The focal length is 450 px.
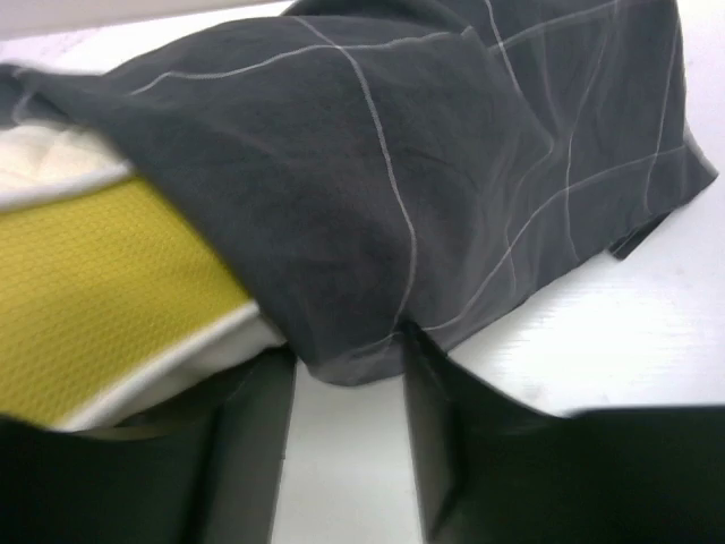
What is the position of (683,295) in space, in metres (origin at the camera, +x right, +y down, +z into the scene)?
(0.257, 0.017, 0.354)

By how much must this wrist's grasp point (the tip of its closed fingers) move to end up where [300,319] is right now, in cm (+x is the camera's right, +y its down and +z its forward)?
(-1.3, -0.6, -2.0)

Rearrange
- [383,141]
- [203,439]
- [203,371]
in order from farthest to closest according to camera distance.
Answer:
[383,141]
[203,371]
[203,439]

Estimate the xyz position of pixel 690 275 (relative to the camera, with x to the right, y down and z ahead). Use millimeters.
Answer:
(265, 2, 358)

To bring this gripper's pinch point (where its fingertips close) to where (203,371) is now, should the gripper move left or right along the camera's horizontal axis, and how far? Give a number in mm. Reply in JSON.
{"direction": "left", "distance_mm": 34}

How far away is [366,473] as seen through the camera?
357mm

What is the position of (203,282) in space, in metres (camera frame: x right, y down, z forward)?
(-0.040, 0.002, 0.111)

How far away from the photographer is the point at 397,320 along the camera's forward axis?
0.533 feet

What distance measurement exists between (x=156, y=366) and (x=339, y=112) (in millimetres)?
99

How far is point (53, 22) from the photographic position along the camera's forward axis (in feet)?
1.937

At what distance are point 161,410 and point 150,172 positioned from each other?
0.068m

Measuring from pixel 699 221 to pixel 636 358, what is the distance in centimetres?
13.1

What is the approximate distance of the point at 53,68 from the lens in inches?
22.27

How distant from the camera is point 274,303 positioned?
0.123m

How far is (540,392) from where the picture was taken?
35.2 centimetres

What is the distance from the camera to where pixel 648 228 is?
1.228 feet

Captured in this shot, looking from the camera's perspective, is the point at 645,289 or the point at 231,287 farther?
the point at 645,289

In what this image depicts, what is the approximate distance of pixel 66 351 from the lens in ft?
0.300

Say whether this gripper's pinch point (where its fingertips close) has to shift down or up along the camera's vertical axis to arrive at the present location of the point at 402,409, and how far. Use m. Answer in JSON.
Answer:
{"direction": "down", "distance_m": 0.092}

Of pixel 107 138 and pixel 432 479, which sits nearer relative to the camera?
pixel 432 479

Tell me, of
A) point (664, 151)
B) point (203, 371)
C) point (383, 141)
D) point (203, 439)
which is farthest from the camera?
point (664, 151)

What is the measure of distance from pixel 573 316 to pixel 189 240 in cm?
33.3

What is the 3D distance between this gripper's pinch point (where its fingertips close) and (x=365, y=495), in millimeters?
256

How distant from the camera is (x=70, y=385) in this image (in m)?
0.090

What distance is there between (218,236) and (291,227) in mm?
21

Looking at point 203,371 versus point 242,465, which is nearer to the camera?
point 242,465

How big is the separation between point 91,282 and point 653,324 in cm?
38.7
